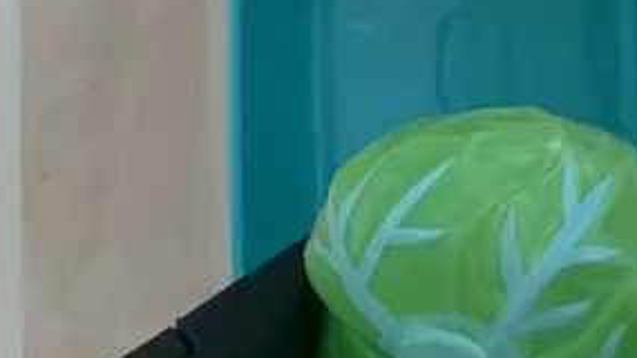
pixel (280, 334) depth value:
8 cm
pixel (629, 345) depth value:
8 cm
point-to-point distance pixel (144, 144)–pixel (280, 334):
12 cm
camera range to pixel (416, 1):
17 cm
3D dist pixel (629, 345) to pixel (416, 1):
11 cm
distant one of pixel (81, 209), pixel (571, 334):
Pixel (81, 209)
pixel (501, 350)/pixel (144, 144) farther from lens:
Pixel (144, 144)
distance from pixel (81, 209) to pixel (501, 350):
14 cm
